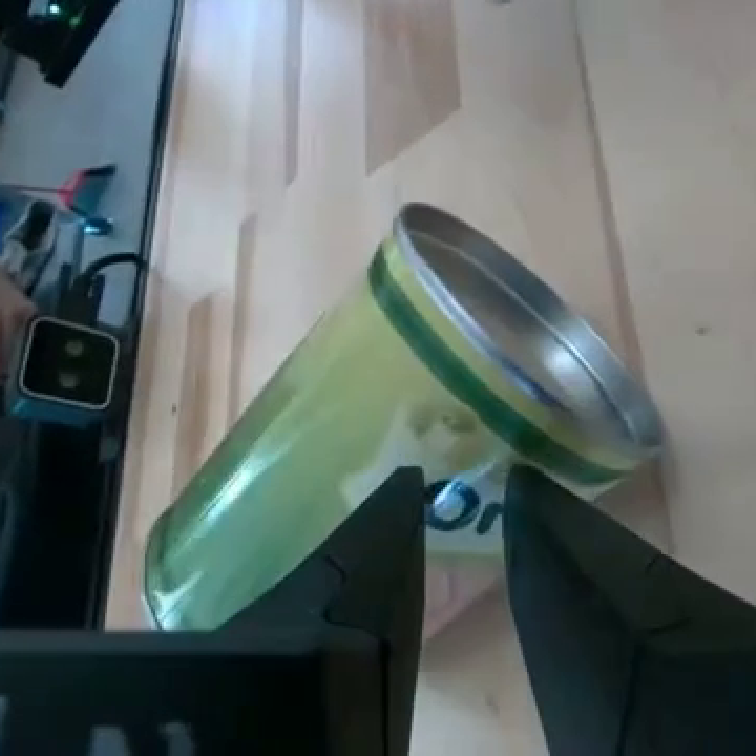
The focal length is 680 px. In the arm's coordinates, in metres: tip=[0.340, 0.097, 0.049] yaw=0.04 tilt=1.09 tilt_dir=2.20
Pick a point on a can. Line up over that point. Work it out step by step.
Can: pixel (450, 376)
Going straight down, the gripper lands at: (474, 501)
Error right in the picture ≈ 0.005 m, after correcting for the viewing angle (in raw pixels, the point is left of the landing spot)
Error up in the picture ≈ 0.017 m
Picture right, in the arm's axes = (cos(yaw), sin(yaw)) = (cos(0.04), sin(0.04)) = (0.999, 0.040)
Picture up, in the arm's axes = (-sin(yaw), cos(yaw)) = (-0.040, 0.999)
Move = error right × picture right + error up × picture up = 0.005 × (0.999, 0.040) + 0.017 × (-0.040, 0.999) = (0.004, 0.017) m
Target = tip + move = (0.340, 0.097) + (0.004, 0.017) = (0.344, 0.114) m
Length of the move = √(0.004² + 0.017²) = 0.017 m
Already lined up (within 0.02 m)? 0.017 < 0.02, so yes
